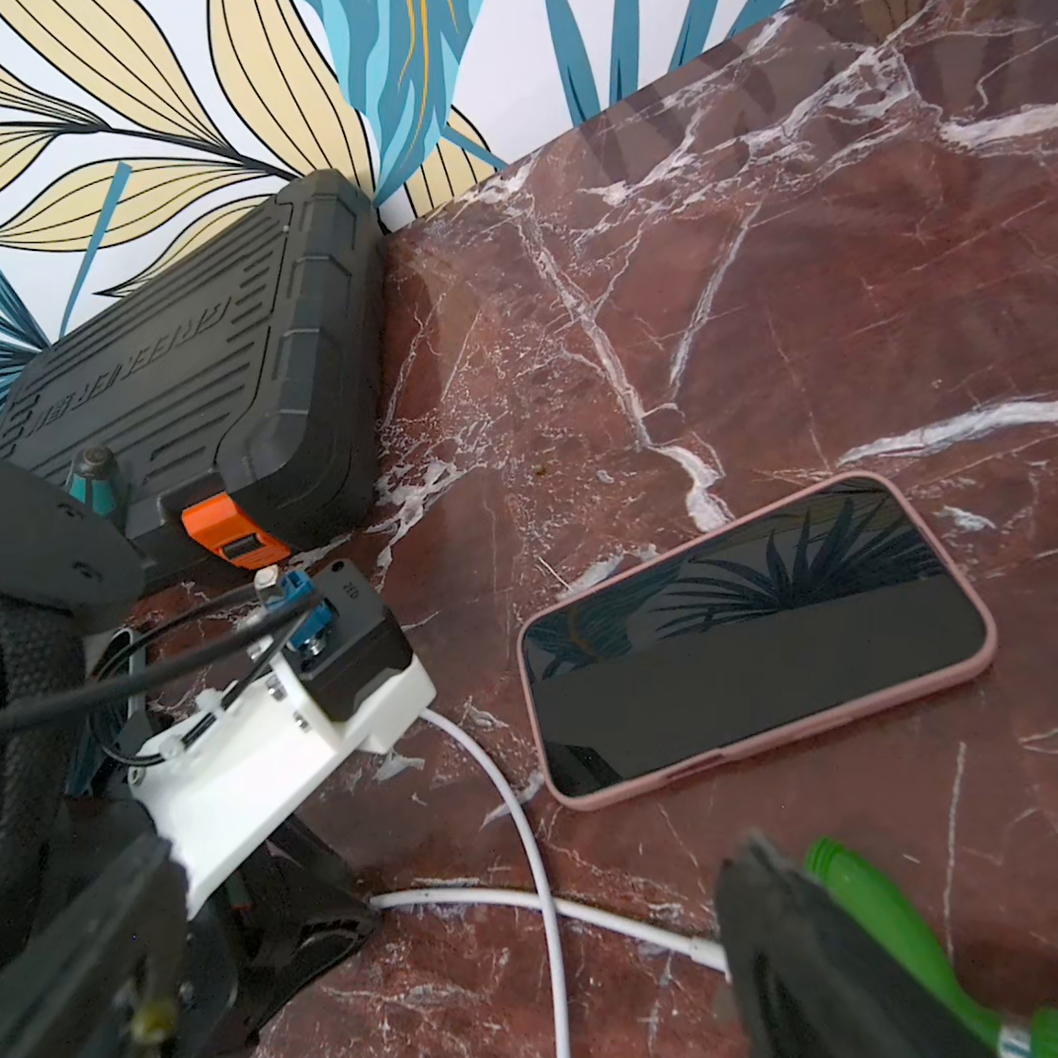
Width of the pink-edged phone please.
A) 14.3 centimeters
B) 4.0 centimeters
C) 7.6 centimeters
D) 2.1 centimeters
C
How much does the pink-edged phone measure along its longest side?
A) 15.1 centimeters
B) 6.3 centimeters
C) 9.7 centimeters
A
distance from camera to the pink-edged phone?
A) 5.2 centimeters
B) 13.9 centimeters
C) 22.7 centimeters
D) 8.5 centimeters
C
